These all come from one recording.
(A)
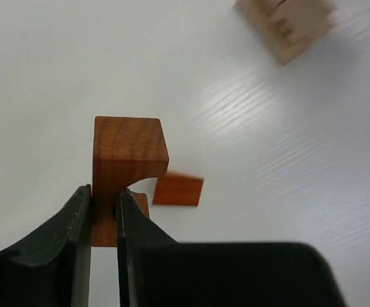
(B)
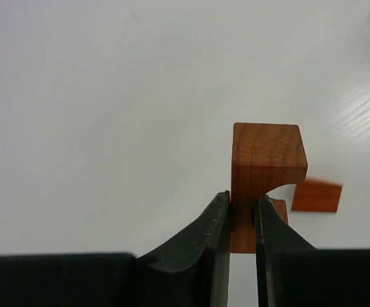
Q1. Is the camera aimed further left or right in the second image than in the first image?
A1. Left.

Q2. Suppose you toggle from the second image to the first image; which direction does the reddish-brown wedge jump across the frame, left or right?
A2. Left.

